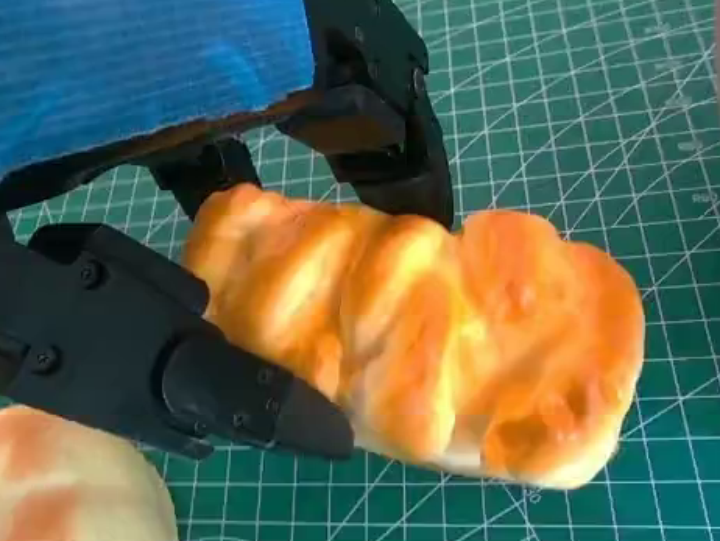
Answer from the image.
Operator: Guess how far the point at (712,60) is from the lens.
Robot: 19.5 centimetres.
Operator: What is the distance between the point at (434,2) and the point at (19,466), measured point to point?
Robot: 20.5 centimetres.
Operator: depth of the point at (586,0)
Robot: 21.7 centimetres.
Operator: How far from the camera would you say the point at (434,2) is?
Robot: 23.2 centimetres.
